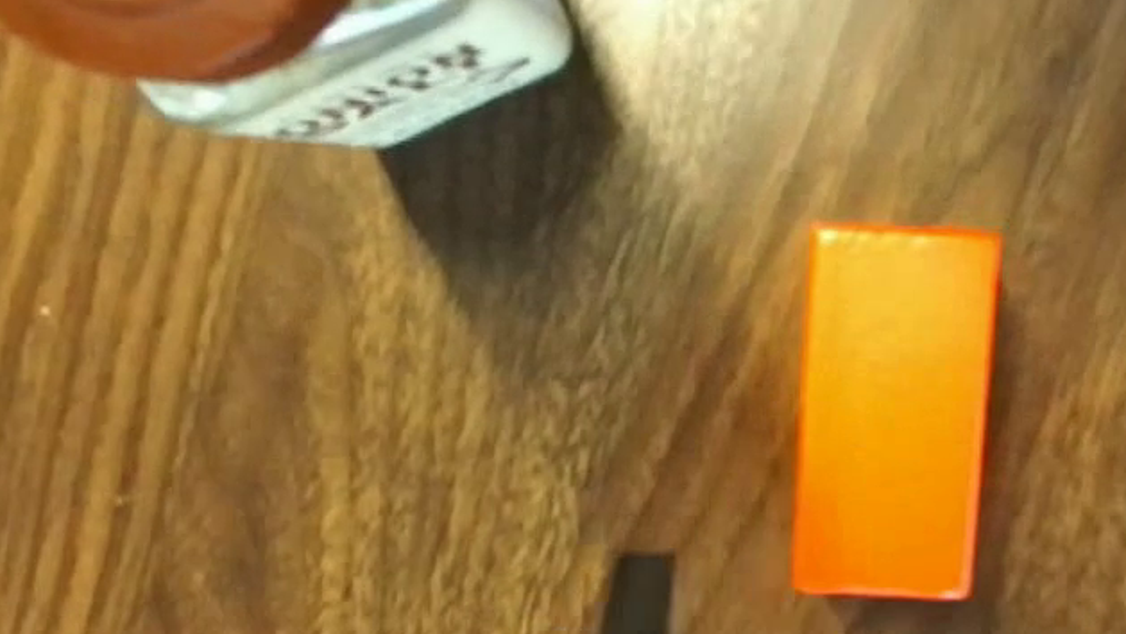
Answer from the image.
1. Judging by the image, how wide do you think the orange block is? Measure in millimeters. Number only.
29
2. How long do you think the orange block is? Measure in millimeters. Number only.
60
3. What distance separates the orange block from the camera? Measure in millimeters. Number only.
209
